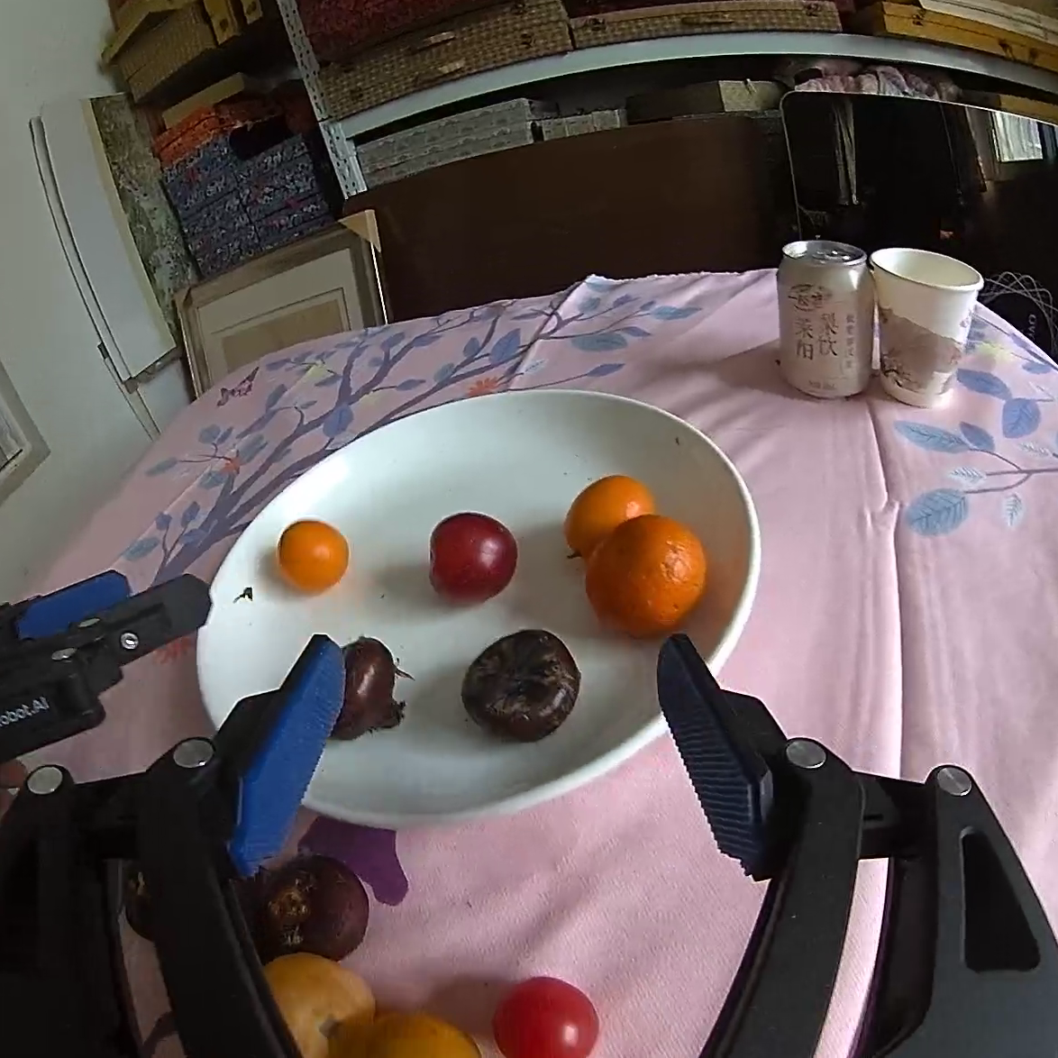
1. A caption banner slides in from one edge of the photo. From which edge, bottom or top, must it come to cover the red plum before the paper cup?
Bottom.
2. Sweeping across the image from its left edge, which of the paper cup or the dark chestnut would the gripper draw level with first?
The dark chestnut.
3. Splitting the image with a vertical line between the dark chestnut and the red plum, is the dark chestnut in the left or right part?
Left.
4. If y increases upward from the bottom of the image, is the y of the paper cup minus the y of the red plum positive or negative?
Positive.
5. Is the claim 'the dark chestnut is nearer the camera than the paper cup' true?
Yes.
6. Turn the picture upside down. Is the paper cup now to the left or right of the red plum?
Left.
